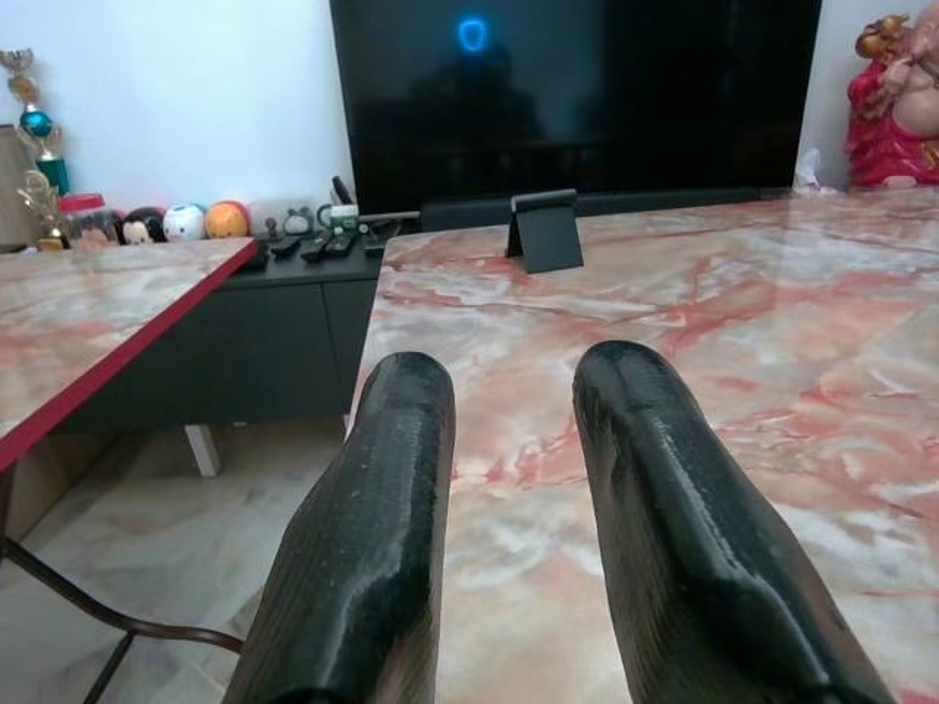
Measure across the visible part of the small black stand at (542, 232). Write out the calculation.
True span ≈ 8.2 cm
Edges: (538, 194), (546, 270)
Span in pixels = √((546 − 538)² + (270 − 194)²) = 76 px
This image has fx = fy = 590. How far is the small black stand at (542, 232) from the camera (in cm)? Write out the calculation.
Depth = focal length × true span / span in pixels = 590 × 8.2 / 76 = 63.7 cm
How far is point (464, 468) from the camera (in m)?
0.329
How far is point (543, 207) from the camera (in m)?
0.643
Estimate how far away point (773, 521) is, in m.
0.067
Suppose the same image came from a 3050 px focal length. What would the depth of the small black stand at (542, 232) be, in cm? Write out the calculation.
Depth = focal length × true span / span in pixels = 3050 × 8.2 / 76 = 329.1 cm
